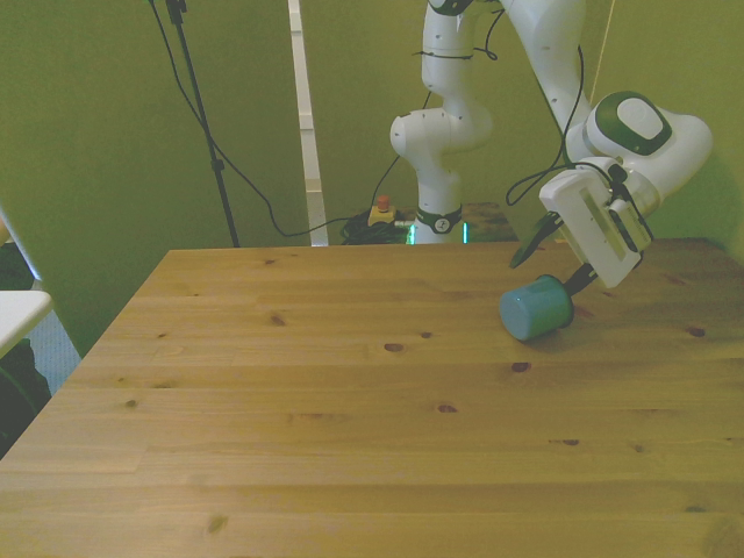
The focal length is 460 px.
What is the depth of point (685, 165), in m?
0.66
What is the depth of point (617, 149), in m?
0.68
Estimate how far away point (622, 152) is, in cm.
68.2
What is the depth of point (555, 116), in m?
0.81
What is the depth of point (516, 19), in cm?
74.5
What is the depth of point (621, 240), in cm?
69.6
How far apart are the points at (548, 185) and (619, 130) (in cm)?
12.8
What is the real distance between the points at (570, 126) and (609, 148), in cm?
13.1
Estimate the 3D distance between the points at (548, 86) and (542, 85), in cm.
1.1
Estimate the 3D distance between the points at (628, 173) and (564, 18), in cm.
26.9
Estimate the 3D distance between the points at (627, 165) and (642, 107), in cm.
8.2
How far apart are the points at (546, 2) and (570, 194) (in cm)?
30.5
